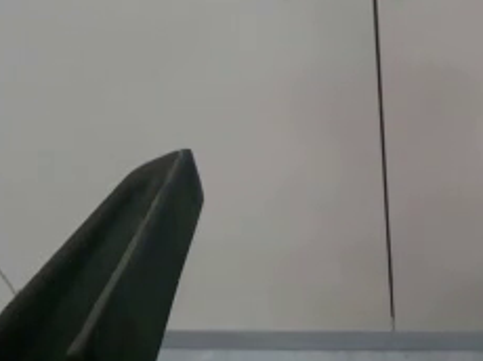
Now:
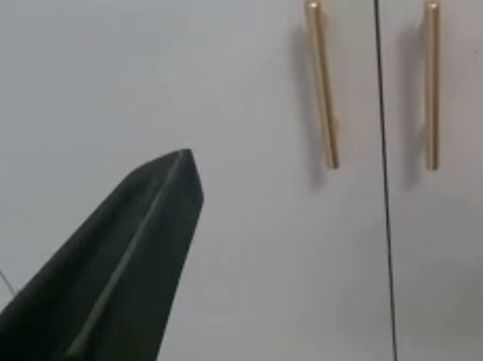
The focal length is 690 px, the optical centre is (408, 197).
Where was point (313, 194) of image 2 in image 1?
out of view
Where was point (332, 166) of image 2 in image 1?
out of view
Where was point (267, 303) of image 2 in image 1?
[233, 162]
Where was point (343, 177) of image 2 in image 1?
out of view
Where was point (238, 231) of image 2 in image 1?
[192, 52]
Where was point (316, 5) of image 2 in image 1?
out of view
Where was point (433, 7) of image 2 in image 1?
out of view
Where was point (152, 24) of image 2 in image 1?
out of view
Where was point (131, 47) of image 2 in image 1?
out of view
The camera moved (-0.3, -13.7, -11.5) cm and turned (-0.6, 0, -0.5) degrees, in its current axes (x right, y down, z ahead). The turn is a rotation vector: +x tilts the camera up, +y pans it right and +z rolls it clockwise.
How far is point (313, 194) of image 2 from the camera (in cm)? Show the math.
In image 1: out of view, so can't triangulate
Estimated depth: about 56.3 cm
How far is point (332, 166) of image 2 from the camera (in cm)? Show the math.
In image 1: out of view, so can't triangulate
Estimated depth: about 53.4 cm
